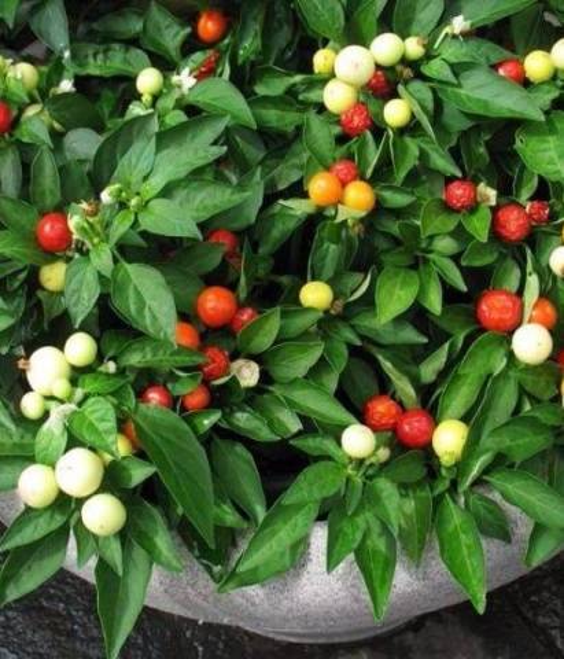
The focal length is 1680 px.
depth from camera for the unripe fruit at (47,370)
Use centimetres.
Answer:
roughly 53.1 centimetres
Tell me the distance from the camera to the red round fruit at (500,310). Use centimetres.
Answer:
roughly 55.9 centimetres
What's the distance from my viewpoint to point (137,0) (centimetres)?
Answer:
roughly 66.1 centimetres
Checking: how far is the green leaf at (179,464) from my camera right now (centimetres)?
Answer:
roughly 51.3 centimetres
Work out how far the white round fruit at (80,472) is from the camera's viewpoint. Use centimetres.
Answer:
roughly 50.8 centimetres
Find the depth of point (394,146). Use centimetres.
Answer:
roughly 56.9 centimetres
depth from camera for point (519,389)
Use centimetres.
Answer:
roughly 55.9 centimetres
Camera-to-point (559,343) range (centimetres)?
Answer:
roughly 56.7 centimetres
